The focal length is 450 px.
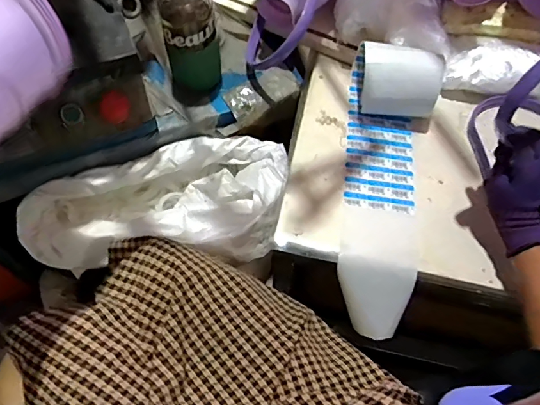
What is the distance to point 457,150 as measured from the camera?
753mm

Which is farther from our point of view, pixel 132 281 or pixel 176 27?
pixel 176 27

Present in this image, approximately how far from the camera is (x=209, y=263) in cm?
62.1

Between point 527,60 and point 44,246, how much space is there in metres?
0.895

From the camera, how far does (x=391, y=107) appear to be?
0.737 meters

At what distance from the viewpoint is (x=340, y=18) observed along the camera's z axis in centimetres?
79.8

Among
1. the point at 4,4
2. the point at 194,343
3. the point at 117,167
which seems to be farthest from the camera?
the point at 117,167

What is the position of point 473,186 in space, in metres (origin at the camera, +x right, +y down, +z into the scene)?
(0.322, -0.025, 0.702)

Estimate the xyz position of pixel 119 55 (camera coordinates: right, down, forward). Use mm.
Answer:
(-202, -198, 598)

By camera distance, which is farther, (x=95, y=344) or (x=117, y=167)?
(x=117, y=167)

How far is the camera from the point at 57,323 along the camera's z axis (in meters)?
0.531

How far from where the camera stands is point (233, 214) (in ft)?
2.264

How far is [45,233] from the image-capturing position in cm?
71.3

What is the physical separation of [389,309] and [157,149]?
0.448 m

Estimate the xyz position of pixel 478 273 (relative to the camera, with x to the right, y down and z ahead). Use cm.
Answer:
(29.5, 10.0, 62.6)

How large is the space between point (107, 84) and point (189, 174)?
0.225 metres

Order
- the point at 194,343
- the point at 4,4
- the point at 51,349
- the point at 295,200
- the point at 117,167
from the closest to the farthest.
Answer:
the point at 4,4, the point at 51,349, the point at 194,343, the point at 295,200, the point at 117,167

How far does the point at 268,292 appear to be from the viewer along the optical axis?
2.100ft

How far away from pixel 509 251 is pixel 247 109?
0.463 m

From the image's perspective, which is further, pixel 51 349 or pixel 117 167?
pixel 117 167

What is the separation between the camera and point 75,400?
48.8cm

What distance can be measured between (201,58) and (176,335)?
1.455ft

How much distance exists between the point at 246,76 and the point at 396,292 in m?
0.459
